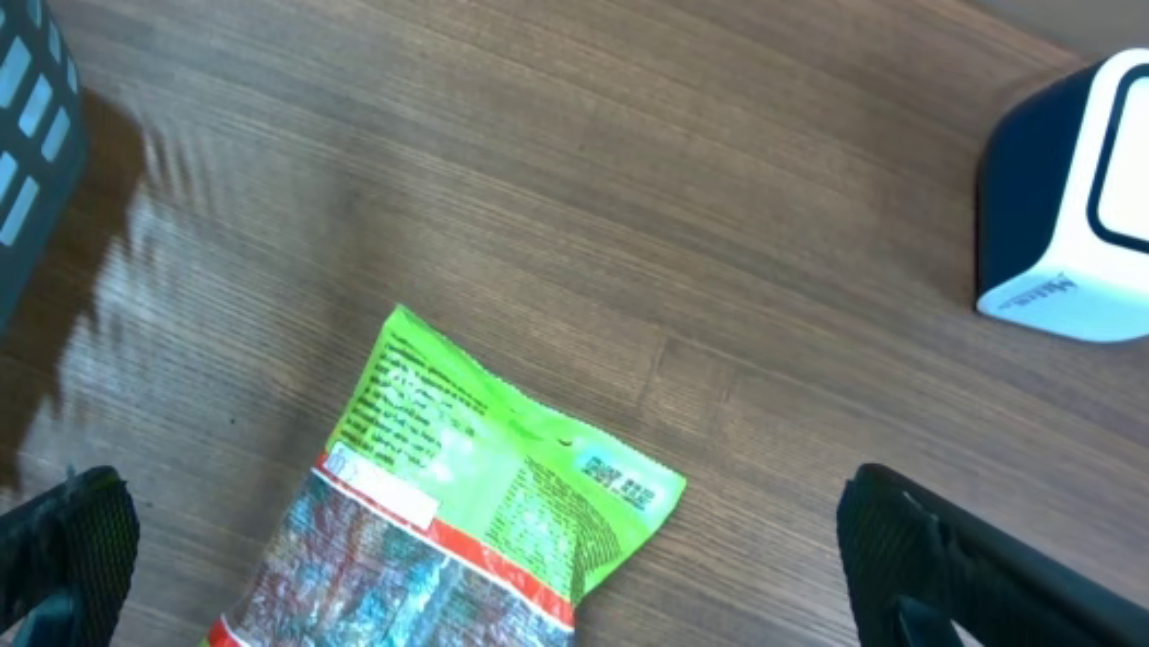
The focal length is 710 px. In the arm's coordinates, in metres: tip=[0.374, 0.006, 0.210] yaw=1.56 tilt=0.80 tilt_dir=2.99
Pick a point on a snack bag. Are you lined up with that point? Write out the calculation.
Snack bag: at (477, 506)
Where the gripper would land if it went straight down: (414, 502)
Error right in the image ≈ 0.023 m
Error up in the image ≈ -0.001 m
Image right, in the arm's axes = (cos(yaw), sin(yaw)) = (cos(1.56), sin(1.56)) = (0.011, 1.000)
Image up, in the arm's axes = (-sin(yaw), cos(yaw)) = (-1.000, 0.011)
Move = error right × image right + error up × image up = 0.023 × (0.011, 1.000) + (-0.001) × (-1.000, 0.011) = (0.001, 0.023) m
New position = tip + move = (0.374, 0.006) + (0.001, 0.023) = (0.375, 0.029) m
Length of the move = √(0.001² + 0.023²) = 0.023 m
Lined up (within 0.02 m)? 0.023 ≥ 0.02, so no
